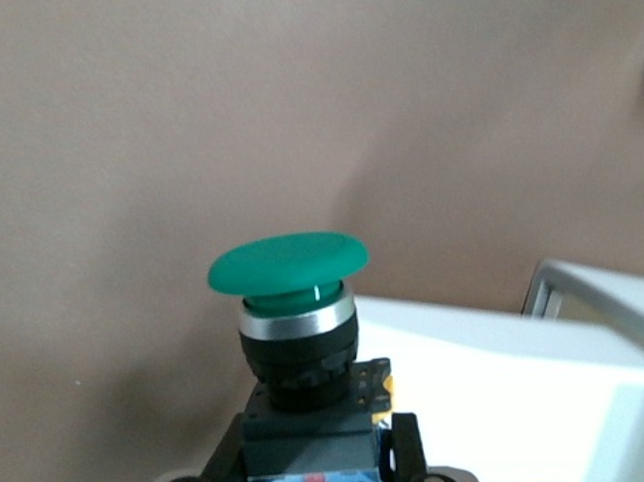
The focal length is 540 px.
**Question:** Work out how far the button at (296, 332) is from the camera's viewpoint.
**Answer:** 13.7cm

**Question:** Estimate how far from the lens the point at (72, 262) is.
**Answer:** 31.0cm

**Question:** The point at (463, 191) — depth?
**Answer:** 32.4cm

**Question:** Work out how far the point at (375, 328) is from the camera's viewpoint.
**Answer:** 25.2cm

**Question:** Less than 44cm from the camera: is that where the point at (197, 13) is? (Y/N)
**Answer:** Y

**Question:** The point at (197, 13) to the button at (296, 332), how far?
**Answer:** 20.8cm

